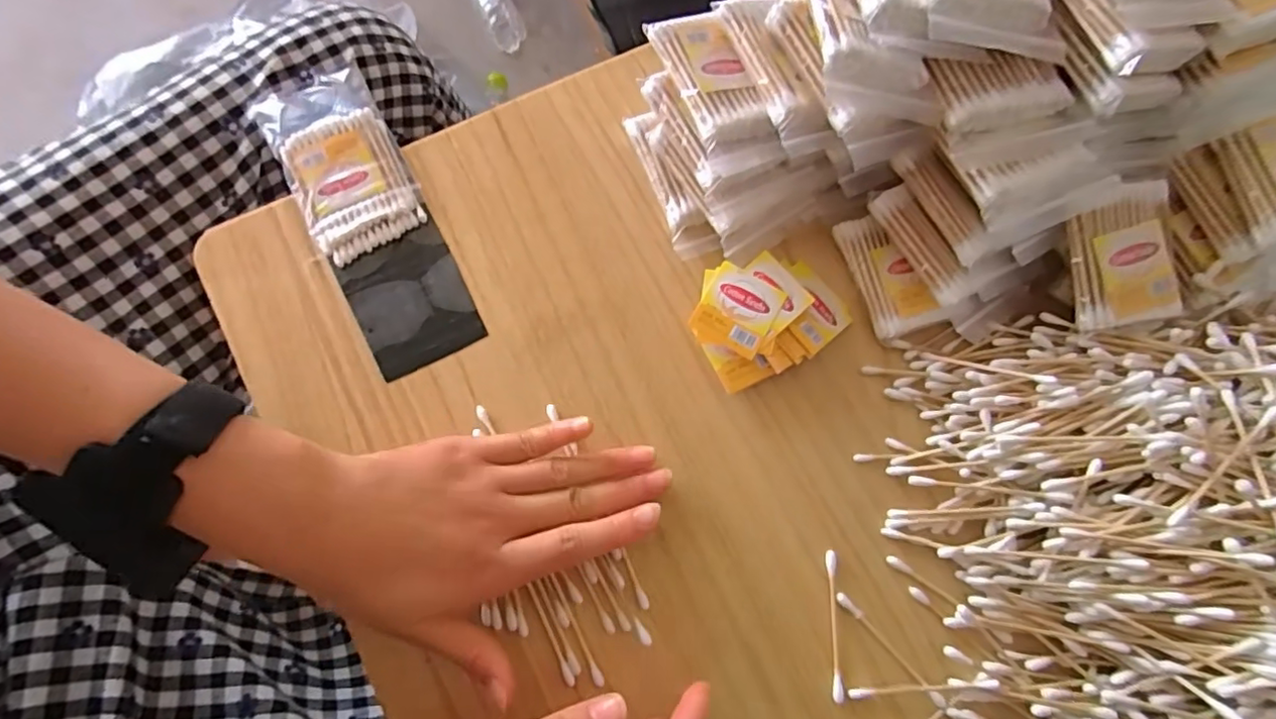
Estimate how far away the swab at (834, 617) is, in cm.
30.7
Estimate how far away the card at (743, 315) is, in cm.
32.8
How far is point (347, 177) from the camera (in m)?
0.348
